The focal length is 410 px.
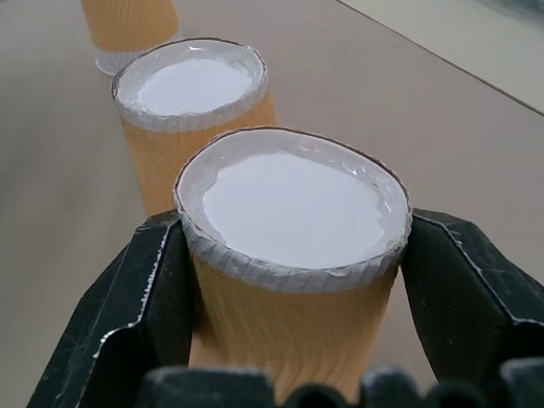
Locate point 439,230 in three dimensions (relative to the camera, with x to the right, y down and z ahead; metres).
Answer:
(0.032, 0.005, 0.080)

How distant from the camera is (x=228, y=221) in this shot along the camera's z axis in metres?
0.087

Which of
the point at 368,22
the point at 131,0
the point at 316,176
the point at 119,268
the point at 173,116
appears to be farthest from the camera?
the point at 368,22

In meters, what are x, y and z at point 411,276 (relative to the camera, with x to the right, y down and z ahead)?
(0.031, 0.016, 0.092)

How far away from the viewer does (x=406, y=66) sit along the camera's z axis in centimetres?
31.8

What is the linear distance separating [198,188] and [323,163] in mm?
34

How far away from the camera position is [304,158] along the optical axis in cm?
11.0

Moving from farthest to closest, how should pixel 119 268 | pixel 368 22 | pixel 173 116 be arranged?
pixel 368 22, pixel 173 116, pixel 119 268

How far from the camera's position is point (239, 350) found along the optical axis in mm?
86

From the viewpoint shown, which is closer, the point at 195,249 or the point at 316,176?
the point at 195,249

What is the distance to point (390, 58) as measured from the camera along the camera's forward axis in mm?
327

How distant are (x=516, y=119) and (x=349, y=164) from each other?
216 mm

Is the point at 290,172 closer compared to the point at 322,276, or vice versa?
the point at 322,276

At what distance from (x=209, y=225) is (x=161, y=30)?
0.256 metres

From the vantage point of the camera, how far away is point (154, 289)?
6.4 cm

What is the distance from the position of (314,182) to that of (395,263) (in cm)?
2.9

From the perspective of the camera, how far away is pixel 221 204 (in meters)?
0.092

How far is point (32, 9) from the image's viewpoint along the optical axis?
1.370 feet

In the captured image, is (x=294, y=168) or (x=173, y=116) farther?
(x=173, y=116)

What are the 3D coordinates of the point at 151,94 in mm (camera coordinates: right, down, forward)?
(-43, -39, 146)

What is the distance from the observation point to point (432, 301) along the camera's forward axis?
8.1cm

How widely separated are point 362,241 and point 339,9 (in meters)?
0.369

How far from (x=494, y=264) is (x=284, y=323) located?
0.126 feet
